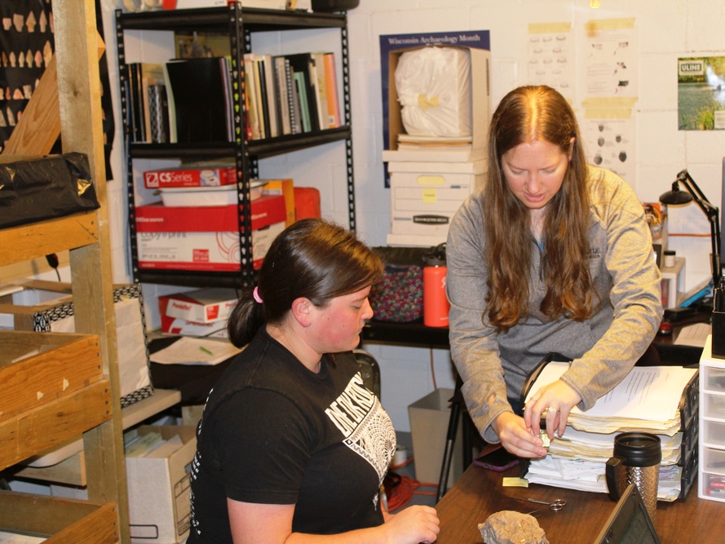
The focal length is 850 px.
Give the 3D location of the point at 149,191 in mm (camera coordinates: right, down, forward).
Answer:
(-805, -306, 3235)

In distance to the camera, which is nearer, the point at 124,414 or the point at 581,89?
the point at 124,414

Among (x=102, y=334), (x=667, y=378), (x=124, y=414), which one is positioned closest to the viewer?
(x=667, y=378)

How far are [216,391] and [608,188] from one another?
0.97 metres

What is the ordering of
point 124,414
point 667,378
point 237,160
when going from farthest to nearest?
point 237,160, point 124,414, point 667,378

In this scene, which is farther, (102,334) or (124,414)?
(124,414)

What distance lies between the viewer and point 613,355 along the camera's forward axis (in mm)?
1630

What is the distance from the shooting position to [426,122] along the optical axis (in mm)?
3080

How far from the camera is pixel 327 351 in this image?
1502 millimetres

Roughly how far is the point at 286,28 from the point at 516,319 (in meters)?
2.05

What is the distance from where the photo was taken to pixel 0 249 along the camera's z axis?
5.49 feet

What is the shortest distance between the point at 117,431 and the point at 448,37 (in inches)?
79.4

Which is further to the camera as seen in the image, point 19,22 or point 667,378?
point 19,22

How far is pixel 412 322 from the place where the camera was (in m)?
2.89

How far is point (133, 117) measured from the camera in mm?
3038

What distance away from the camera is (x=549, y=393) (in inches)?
61.0

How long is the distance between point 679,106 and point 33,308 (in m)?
2.21

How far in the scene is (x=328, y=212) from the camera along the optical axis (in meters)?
3.63

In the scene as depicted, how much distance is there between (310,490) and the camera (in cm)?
140

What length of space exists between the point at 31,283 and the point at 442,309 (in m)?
1.27

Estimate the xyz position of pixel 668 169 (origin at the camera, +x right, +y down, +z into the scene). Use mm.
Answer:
(1098, -369, 3028)

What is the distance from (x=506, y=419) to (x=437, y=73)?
5.61 feet

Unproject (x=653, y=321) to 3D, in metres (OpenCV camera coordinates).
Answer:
(0.59, 0.10, 1.72)
